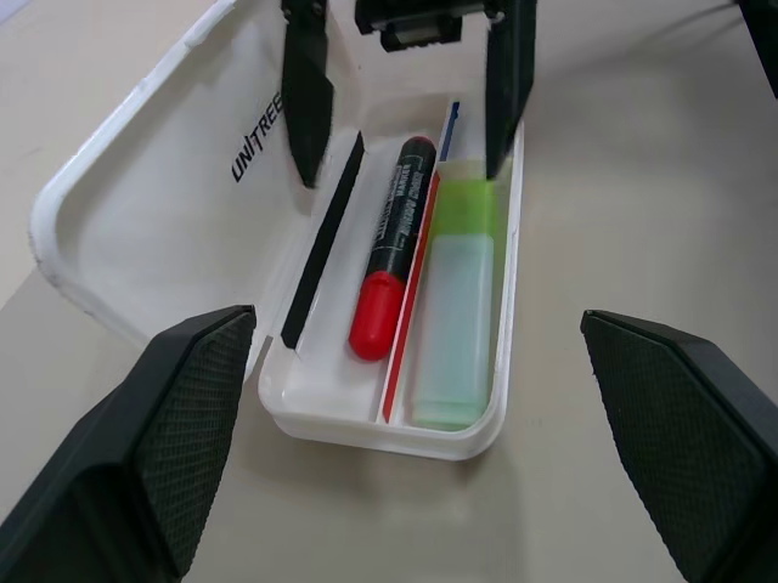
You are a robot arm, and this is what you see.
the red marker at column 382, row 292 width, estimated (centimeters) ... 1.8
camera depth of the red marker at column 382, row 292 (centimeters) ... 18.7
